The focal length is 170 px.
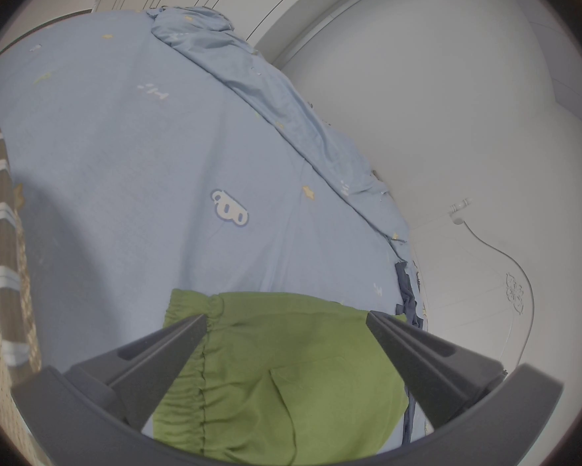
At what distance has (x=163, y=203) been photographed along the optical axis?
0.441ft

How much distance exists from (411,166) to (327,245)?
1.571m

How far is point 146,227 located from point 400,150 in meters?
1.698

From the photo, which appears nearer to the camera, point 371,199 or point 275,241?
point 275,241

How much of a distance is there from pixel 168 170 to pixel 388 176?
1731mm

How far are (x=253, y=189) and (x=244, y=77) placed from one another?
320 mm

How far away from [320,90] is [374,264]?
4.272 ft

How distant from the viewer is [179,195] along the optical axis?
0.150m

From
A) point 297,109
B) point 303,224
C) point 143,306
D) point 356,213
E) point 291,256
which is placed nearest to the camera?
point 143,306

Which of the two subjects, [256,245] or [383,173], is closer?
[256,245]

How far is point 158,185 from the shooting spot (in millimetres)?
136

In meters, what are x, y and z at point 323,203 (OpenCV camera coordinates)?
(0.072, -0.066, 0.370)

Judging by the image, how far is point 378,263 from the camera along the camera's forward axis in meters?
0.484

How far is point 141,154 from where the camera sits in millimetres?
130

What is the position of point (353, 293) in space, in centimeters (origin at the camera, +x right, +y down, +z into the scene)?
(12.3, 11.6, 31.3)

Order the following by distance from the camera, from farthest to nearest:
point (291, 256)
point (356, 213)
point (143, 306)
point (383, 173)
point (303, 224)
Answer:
point (383, 173) → point (356, 213) → point (303, 224) → point (291, 256) → point (143, 306)

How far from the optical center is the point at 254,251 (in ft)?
0.625

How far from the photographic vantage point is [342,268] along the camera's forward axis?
317 mm

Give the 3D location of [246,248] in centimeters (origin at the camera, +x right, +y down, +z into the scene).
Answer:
(-4.9, 1.7, 18.5)

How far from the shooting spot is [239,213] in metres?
0.197

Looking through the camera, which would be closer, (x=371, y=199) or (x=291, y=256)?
(x=291, y=256)

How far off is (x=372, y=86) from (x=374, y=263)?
1.296 meters

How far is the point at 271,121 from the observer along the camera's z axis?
35.3 cm
